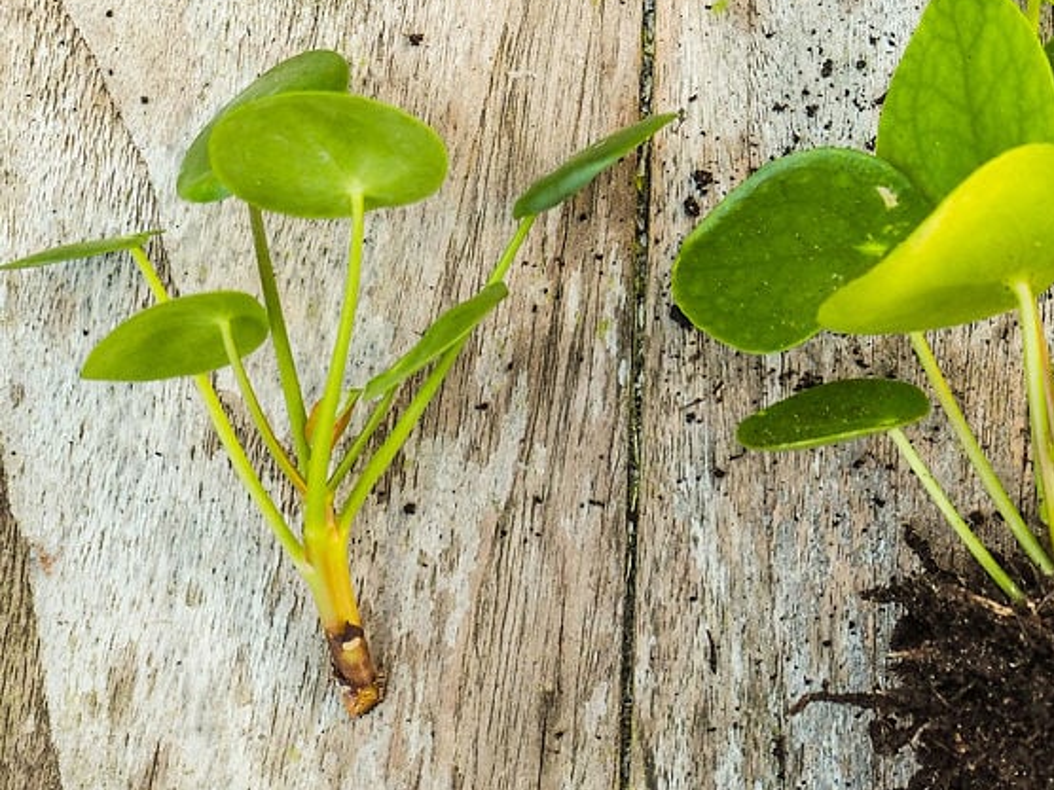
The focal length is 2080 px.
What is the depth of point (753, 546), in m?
0.38
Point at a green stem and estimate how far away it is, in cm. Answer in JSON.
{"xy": [336, 376], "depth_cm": 35.1}
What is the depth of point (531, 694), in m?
0.38
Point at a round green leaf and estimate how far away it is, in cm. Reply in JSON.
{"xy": [977, 249], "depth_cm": 28.4}
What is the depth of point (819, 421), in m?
0.34
